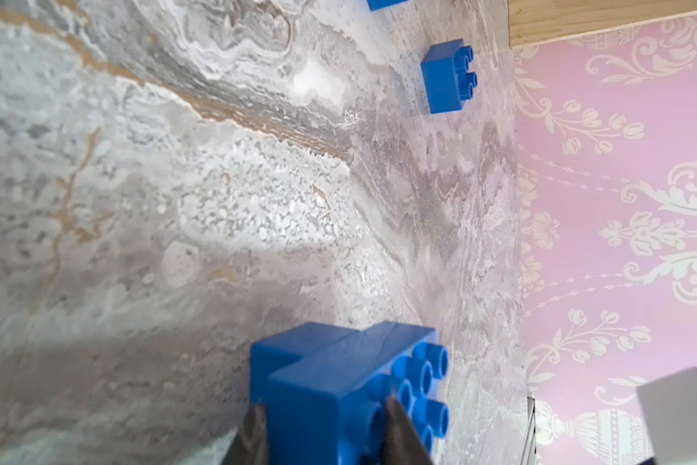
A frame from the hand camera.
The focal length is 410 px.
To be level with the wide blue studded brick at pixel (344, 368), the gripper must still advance 0.006 m.
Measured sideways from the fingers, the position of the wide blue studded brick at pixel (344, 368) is 0.004 m right.
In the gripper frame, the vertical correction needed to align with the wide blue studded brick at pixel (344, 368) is 0.009 m up.
